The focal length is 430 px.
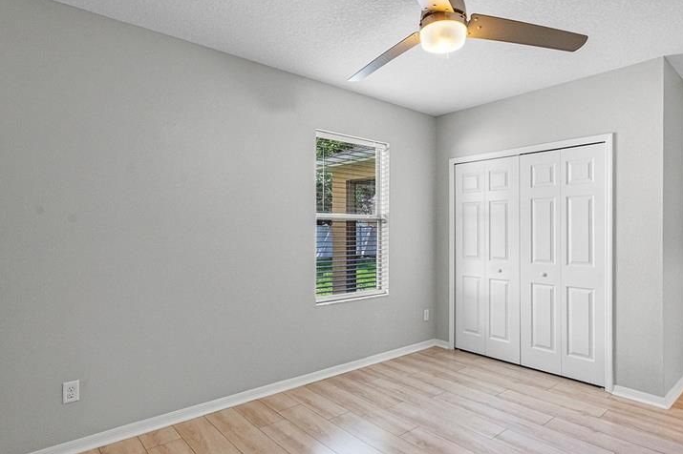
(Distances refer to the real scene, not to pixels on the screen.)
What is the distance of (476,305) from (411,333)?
724mm

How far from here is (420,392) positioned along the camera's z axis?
3333 mm

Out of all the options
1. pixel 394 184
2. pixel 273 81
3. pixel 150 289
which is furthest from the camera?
pixel 394 184

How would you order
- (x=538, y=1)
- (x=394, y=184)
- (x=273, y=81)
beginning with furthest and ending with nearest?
(x=394, y=184), (x=273, y=81), (x=538, y=1)

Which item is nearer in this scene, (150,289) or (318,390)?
(150,289)

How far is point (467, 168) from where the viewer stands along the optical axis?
4.35m

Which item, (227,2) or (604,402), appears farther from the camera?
(604,402)

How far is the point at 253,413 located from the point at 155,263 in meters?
1.22

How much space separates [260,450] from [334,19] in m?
2.57

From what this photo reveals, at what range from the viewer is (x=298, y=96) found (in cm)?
354

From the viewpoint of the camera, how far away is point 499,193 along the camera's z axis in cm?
405

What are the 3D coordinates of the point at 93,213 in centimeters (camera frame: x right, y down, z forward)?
(-144, -8, 260)

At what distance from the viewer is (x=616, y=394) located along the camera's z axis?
3.21 metres

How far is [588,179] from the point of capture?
11.2 feet

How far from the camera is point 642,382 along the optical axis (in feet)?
10.2

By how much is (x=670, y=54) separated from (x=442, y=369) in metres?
3.06

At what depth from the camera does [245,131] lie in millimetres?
3240

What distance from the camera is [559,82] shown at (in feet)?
11.6

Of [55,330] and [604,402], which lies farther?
[604,402]

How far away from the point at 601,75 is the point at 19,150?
4012 millimetres

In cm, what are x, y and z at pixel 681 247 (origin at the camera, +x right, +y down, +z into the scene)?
(277, 17, 332)

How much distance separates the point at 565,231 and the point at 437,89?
1.66 m

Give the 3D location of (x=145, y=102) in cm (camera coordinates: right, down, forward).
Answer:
(-124, -80, 279)
